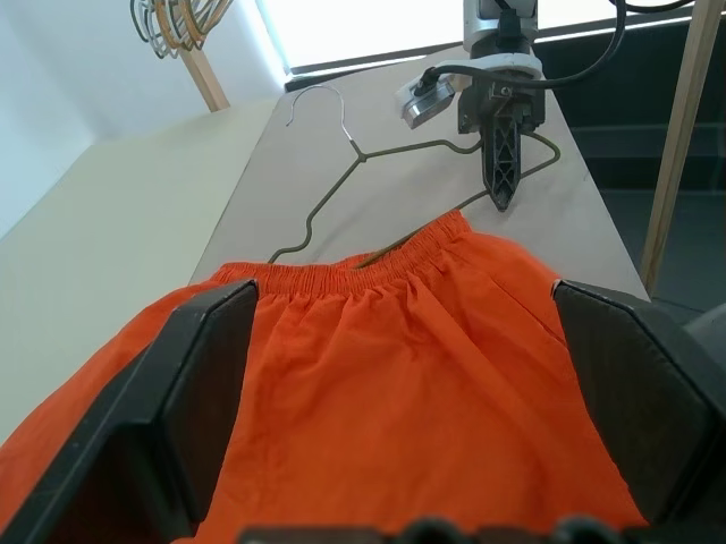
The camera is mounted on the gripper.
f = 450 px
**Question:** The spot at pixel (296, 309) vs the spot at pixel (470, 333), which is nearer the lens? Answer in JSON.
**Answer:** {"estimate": "spot at pixel (470, 333)"}

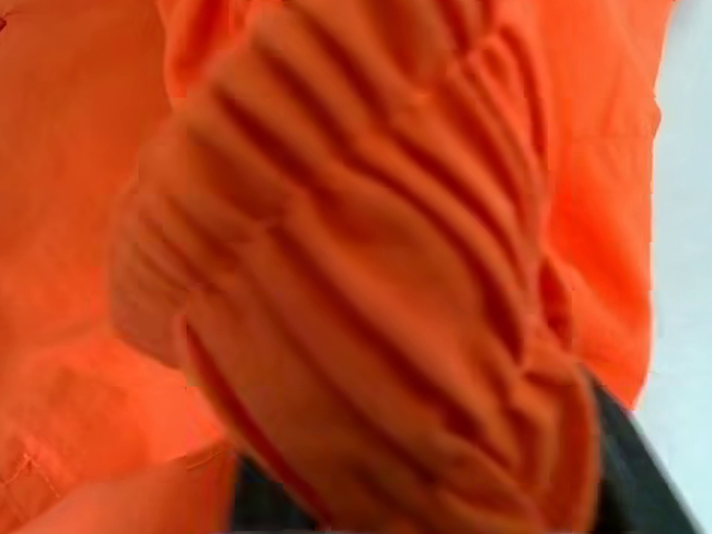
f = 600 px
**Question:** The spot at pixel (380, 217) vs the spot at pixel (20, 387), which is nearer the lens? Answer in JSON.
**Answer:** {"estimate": "spot at pixel (380, 217)"}

